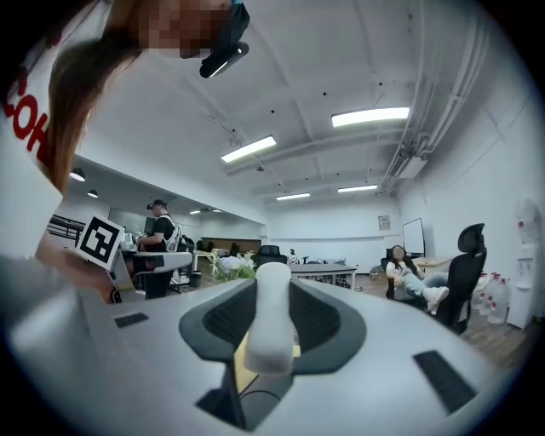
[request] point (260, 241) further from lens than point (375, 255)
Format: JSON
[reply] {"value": true}
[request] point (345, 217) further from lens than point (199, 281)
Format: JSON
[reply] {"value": true}
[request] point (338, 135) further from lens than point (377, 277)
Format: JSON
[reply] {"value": false}
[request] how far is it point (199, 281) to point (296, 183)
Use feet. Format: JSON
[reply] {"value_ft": 13.6}
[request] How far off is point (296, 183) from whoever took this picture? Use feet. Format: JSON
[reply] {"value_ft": 14.5}
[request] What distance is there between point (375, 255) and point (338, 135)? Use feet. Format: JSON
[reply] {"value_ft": 13.5}
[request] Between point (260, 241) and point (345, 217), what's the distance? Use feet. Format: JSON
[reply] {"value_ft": 12.4}
